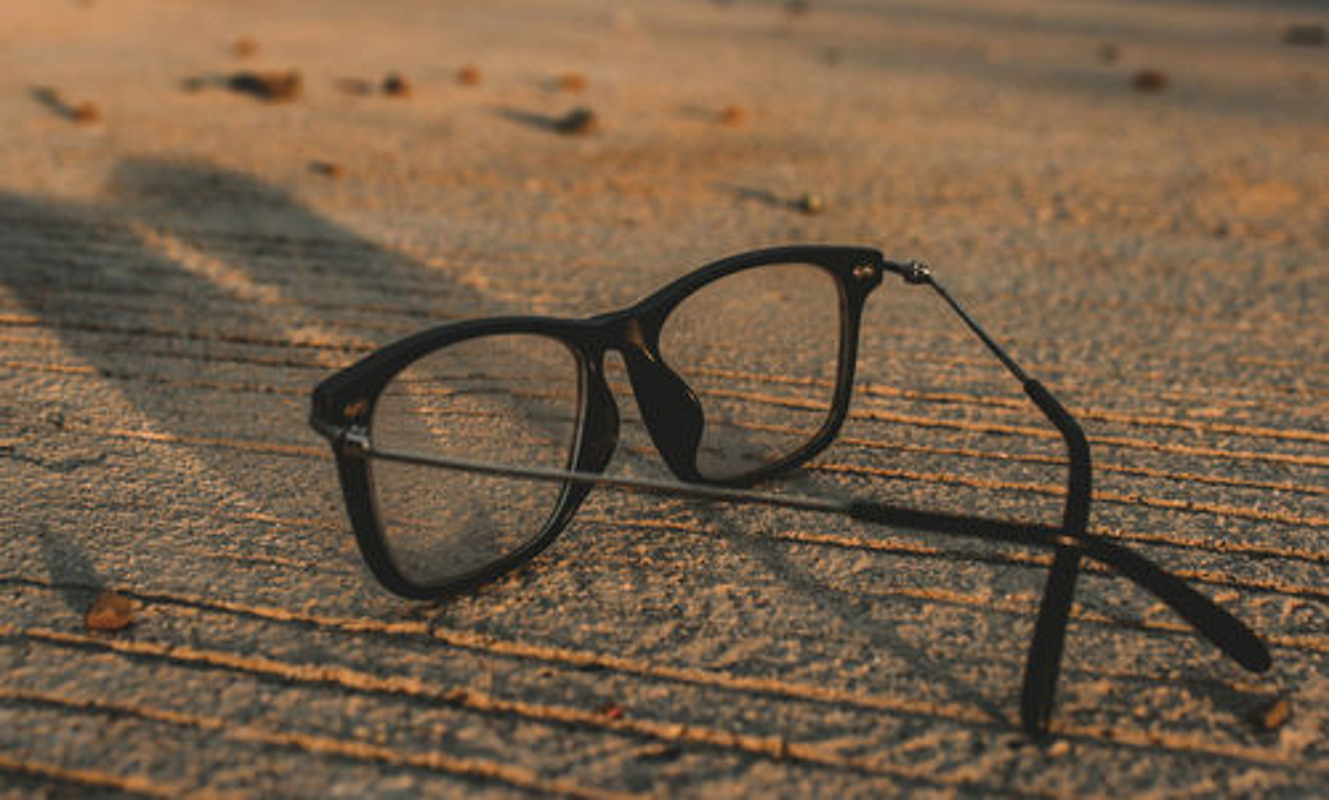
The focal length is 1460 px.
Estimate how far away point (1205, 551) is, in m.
0.240
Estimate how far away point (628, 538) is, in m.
0.240
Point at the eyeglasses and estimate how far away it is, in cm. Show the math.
Pixel: (551, 431)
Endpoints: (320, 400), (1269, 655)
Size in the image = √((1269 − 320)² + (655 − 400)²) = 983 px
Actual size ≈ 15.8 cm
Distance = focal length × actual size ÷ size in the image = 1460 × 15.8 ÷ 983 = 23.5 cm
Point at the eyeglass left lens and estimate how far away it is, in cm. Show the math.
Pixel: (474, 426)
Endpoints: (408, 578), (532, 336)
Size in the image = √((532 − 408)² + (578 − 336)²) = 272 px
Actual size ≈ 4.3 cm
Distance = focal length × actual size ÷ size in the image = 1460 × 4.3 ÷ 272 = 23.1 cm
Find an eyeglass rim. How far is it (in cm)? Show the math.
Pixel: (596, 400)
Endpoints: (341, 485), (883, 272)
Size in the image = √((883 − 341)² + (485 − 272)²) = 582 px
Actual size ≈ 9.1 cm
Distance = focal length × actual size ÷ size in the image = 1460 × 9.1 ÷ 582 = 22.8 cm
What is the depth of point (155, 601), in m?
0.219
